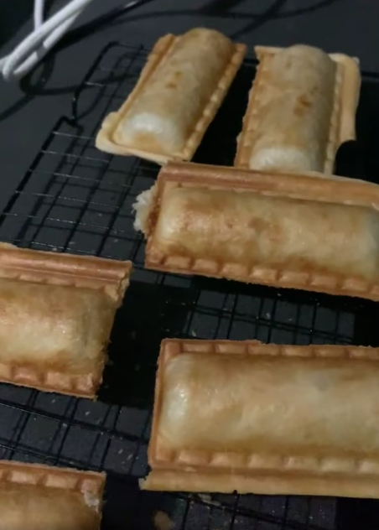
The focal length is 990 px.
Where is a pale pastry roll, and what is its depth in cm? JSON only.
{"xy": [173, 96], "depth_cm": 63.0}
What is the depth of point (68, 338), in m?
0.524
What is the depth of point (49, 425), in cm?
53.3
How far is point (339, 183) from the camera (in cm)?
57.7
